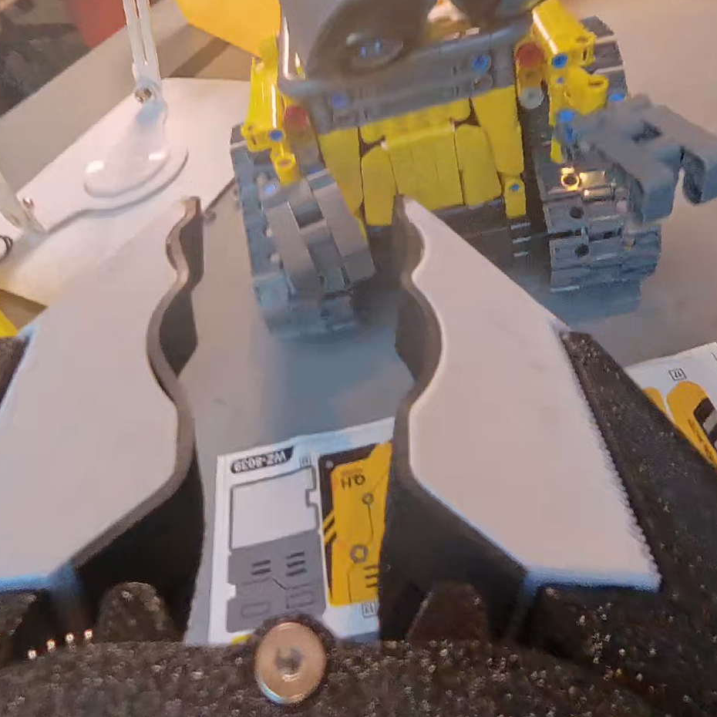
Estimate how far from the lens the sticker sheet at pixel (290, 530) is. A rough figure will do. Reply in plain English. The sticker sheet at pixel (290, 530) is at a depth of 230 millimeters.
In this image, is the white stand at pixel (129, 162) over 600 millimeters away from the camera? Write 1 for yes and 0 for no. 0
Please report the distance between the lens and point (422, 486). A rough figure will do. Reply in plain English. The camera sees point (422, 486) at a depth of 75 millimeters.
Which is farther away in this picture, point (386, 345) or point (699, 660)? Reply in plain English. Comparing point (386, 345) with point (699, 660), the object at greater depth is point (386, 345).
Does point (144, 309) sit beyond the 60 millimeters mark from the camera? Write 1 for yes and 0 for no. 1
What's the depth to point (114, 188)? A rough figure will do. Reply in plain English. The distance from the camera to point (114, 188) is 374 millimeters.
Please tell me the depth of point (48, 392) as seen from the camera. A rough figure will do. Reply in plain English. The z-distance from the camera to point (48, 392) is 82 millimeters.
